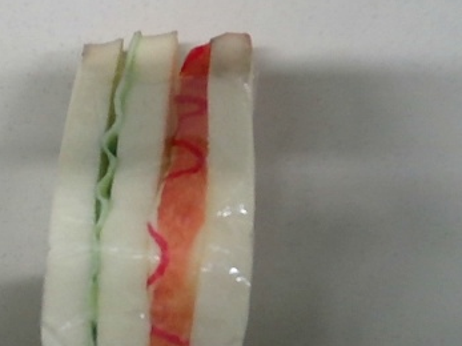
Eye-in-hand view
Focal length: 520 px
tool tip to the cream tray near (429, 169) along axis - 2.7 centimetres
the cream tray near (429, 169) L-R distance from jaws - Right 9.6 centimetres
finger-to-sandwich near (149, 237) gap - 6.4 centimetres
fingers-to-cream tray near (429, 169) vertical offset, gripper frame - Up 4.7 centimetres
